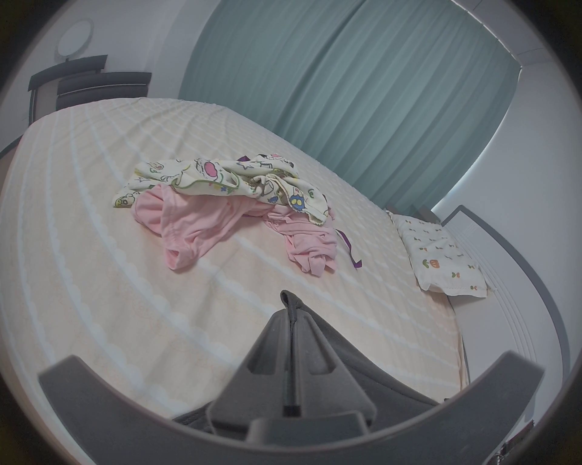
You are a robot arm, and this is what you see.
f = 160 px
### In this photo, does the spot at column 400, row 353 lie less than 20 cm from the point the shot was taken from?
No

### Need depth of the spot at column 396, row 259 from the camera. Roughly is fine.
~53 cm

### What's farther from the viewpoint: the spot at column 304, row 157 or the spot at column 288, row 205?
The spot at column 304, row 157

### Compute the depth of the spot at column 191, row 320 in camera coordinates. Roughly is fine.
~14 cm

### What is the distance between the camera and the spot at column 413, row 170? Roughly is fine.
~109 cm

